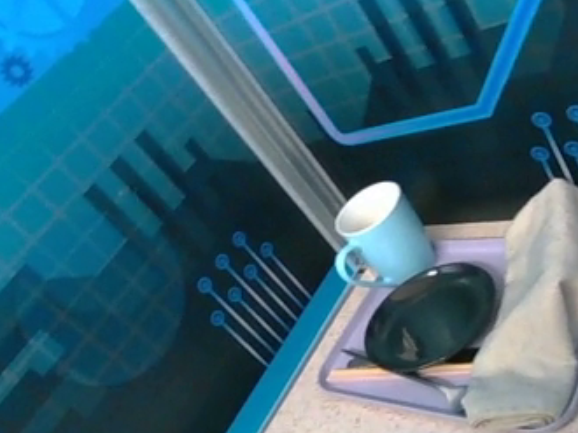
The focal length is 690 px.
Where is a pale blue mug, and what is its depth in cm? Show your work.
Position in the image: (382, 230)
Edge pixels: (354, 195), (397, 283)
Size in pixels = √((397 - 354)² + (283 - 195)²) = 98 px
Real size ≈ 11.2 cm
Depth = focal length · real size / size in pixels = 690 · 11.2 / 98 = 78.9 cm
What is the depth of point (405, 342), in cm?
71.3
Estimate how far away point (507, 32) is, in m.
0.605
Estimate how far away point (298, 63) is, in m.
0.762
